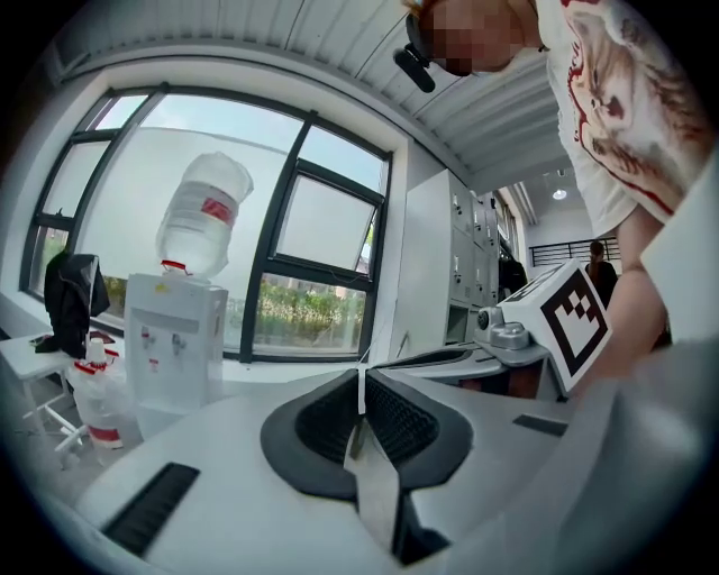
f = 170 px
The camera's distance to the spot at (289, 325) comes out to 119 cm.
The spot at (381, 152) lies at a distance from the spot at (289, 325) of about 205 cm.
Between the spot at (310, 322) and the spot at (424, 175), the one that comes first in depth is the spot at (310, 322).
The straight-line distance between the spot at (498, 155) and the spot at (397, 190) is 169 cm.
Along the camera's viewing axis, the spot at (498, 155) is 156 cm out.
The distance between the lens and the spot at (457, 322) is 103 cm.
In this image, the depth of the spot at (381, 152) is roughly 166 cm.
The distance from the spot at (457, 322) to the spot at (310, 322) is 107 cm.
